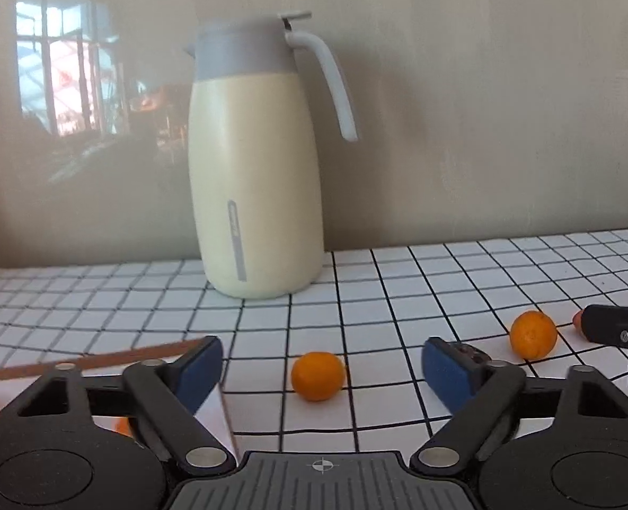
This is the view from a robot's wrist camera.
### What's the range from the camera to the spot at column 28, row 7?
about 38.3 centimetres

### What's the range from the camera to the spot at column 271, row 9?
about 41.1 centimetres

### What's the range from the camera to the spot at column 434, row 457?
about 6.1 centimetres

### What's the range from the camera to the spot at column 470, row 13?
about 40.6 centimetres

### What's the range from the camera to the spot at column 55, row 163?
about 48.1 centimetres

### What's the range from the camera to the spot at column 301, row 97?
about 35.9 centimetres

